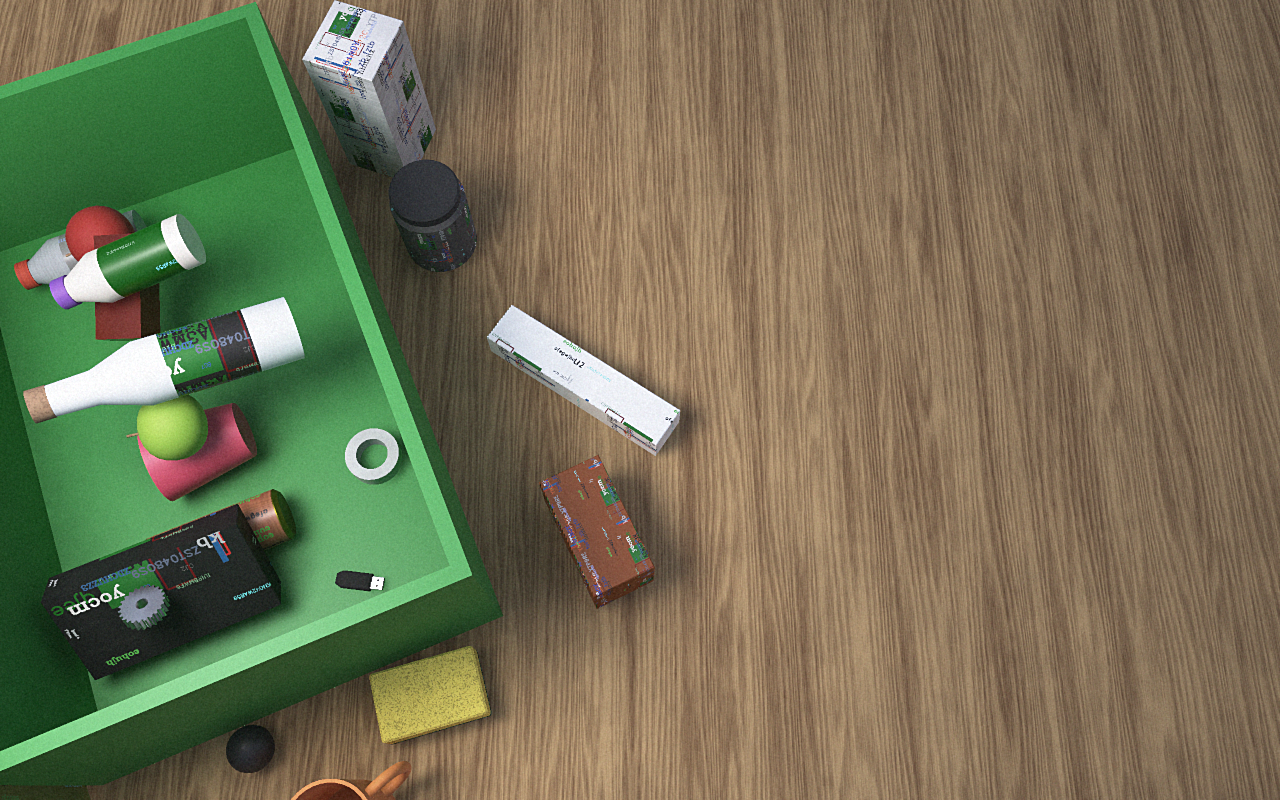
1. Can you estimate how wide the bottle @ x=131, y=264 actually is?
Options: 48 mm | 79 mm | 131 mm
48 mm
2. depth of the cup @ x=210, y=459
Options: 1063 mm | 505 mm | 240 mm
1063 mm
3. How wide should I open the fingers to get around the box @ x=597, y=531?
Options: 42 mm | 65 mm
65 mm
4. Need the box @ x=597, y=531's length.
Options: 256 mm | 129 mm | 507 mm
129 mm
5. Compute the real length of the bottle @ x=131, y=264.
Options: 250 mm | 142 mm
142 mm
